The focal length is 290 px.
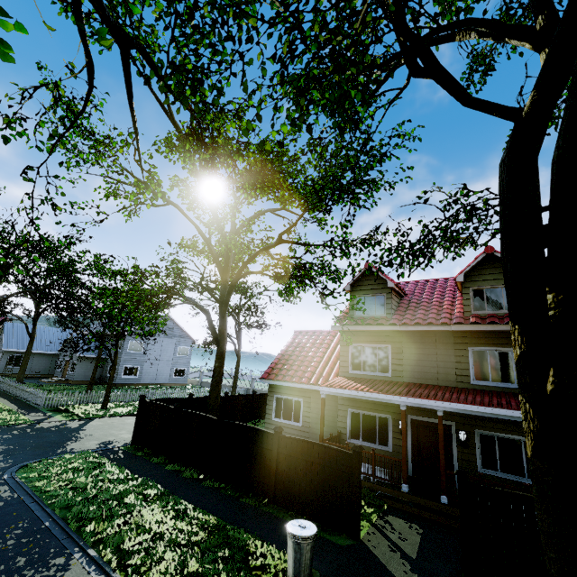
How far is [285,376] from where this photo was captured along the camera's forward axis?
16.7m

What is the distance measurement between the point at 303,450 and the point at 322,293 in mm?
7484

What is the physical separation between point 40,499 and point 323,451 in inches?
334

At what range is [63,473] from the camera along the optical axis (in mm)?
10430

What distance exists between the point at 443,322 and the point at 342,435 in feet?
22.3

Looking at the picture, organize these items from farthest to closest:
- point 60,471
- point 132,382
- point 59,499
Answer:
point 132,382
point 60,471
point 59,499

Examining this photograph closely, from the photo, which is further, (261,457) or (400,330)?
(400,330)

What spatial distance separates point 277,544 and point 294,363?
408 inches

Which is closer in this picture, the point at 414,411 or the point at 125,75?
the point at 125,75

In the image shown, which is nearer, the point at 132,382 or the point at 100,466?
the point at 100,466

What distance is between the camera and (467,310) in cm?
1177

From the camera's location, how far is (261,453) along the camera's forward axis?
9891mm

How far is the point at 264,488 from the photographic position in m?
9.50

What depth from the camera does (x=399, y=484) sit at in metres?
10.0

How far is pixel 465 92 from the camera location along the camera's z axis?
4.96 meters

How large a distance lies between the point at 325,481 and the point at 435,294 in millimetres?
10128

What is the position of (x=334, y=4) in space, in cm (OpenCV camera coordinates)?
(77, -474, 481)

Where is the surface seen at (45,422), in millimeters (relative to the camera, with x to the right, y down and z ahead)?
(-14409, 7940, 17109)

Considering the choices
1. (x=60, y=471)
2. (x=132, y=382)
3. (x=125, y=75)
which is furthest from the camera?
(x=132, y=382)

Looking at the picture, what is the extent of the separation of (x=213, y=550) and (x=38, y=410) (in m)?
20.3

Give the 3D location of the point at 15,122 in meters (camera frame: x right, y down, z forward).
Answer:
(-6.96, -4.25, 7.37)

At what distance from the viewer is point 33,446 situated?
42.5ft

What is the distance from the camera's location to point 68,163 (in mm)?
8125
